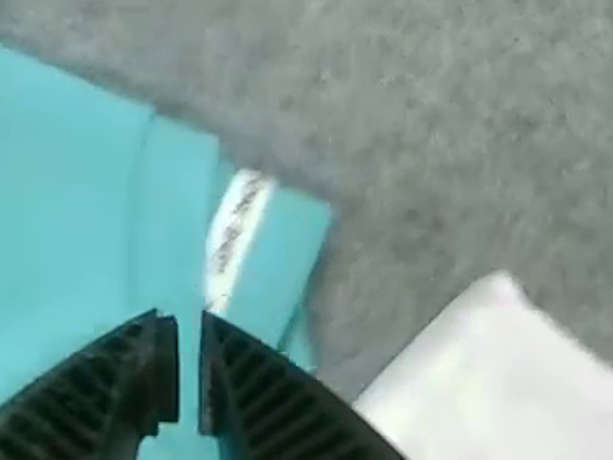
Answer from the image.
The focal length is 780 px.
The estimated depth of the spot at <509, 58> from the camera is 223 millimeters.
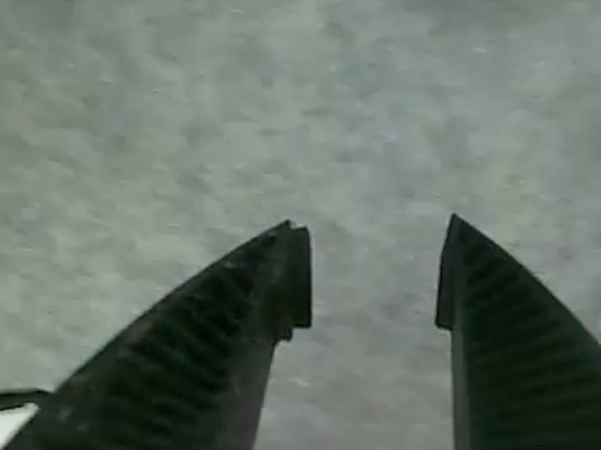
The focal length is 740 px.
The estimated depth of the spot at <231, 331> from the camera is 111 millimeters.
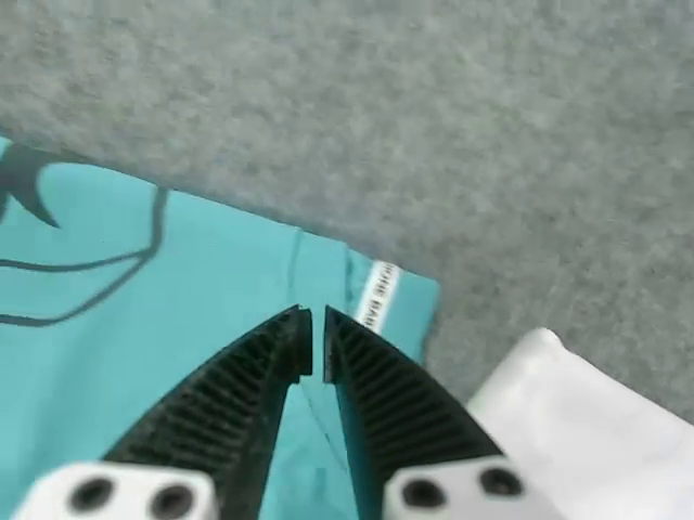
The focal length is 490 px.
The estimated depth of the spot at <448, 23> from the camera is 192 millimeters.
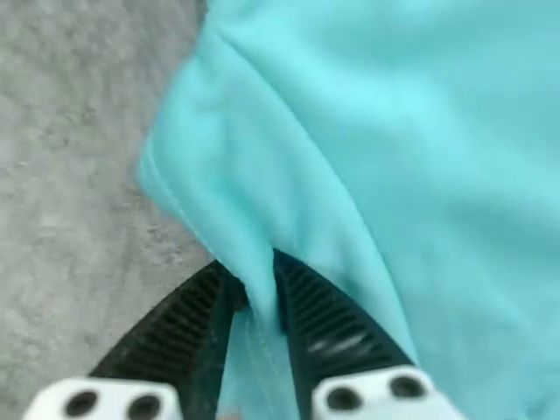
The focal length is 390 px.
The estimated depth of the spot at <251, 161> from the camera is 117 millimeters.
